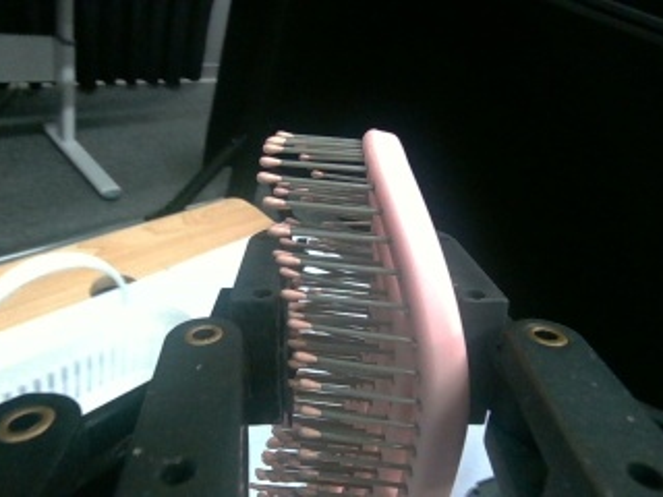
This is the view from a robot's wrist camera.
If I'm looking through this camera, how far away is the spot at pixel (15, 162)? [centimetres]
I'd say 150.2 centimetres.

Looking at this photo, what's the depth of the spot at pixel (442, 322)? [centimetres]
Estimated at 7.0 centimetres.

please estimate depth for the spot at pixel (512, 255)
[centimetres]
Approximately 109.0 centimetres.

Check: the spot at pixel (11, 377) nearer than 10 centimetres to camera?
No

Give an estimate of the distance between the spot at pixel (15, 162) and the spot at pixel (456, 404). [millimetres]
1849 millimetres

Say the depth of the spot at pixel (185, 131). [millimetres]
Depth: 2077 millimetres.

